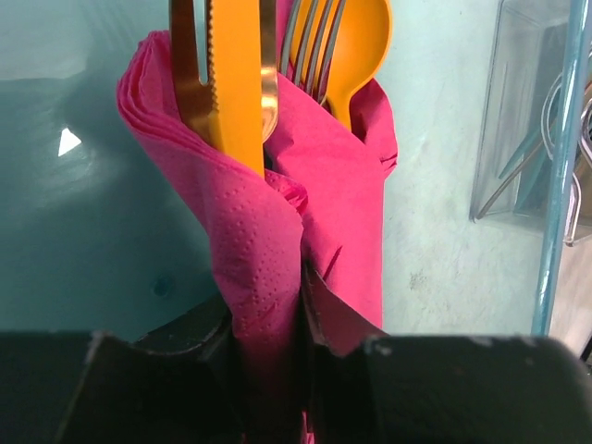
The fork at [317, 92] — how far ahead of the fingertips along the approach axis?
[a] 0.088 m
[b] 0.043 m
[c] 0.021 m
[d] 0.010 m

b

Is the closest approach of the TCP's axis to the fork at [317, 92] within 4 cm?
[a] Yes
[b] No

b

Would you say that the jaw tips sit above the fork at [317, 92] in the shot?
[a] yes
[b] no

b

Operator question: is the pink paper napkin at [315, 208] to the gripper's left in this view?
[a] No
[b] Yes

a

